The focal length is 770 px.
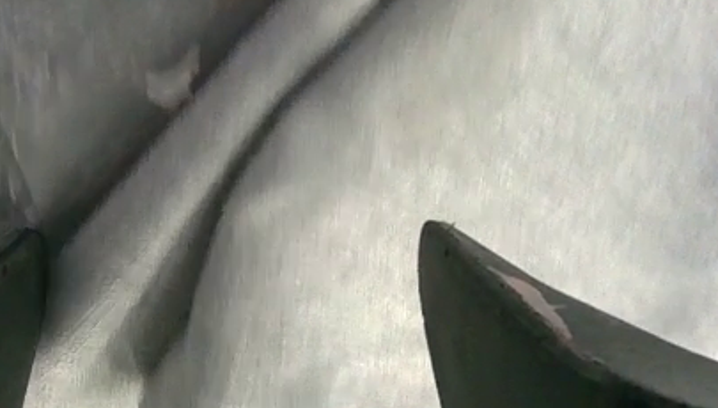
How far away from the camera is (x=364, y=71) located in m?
0.146

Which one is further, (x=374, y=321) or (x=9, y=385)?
(x=374, y=321)

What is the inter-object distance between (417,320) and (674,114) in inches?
3.16

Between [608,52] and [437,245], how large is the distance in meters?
0.066

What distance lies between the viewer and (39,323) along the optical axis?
0.138 metres

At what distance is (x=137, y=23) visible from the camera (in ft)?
0.397

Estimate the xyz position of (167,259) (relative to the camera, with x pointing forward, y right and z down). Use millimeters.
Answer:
(156, -40, 12)

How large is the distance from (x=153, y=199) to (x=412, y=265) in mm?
72

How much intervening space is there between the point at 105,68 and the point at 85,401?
8.9 centimetres

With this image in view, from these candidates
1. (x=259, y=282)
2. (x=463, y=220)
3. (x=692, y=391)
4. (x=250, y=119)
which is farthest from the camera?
(x=463, y=220)

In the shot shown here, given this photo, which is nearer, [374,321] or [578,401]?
[578,401]

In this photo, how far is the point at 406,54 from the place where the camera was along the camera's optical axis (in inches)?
5.82

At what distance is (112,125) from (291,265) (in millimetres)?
54

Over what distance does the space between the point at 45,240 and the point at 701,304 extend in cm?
21.2

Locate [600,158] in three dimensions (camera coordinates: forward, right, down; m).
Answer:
(0.196, 0.057, -0.011)

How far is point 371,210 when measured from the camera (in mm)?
171

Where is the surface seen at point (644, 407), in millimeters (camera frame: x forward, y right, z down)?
(73, 24, 18)

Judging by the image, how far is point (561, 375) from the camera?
0.089m

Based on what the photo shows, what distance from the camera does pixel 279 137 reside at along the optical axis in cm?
14.7

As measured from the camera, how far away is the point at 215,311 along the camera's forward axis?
16.8 centimetres

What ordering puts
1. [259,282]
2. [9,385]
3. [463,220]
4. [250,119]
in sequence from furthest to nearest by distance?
[463,220] > [259,282] > [250,119] > [9,385]

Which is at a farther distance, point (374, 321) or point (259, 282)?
point (374, 321)

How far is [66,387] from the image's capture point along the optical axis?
0.168 metres
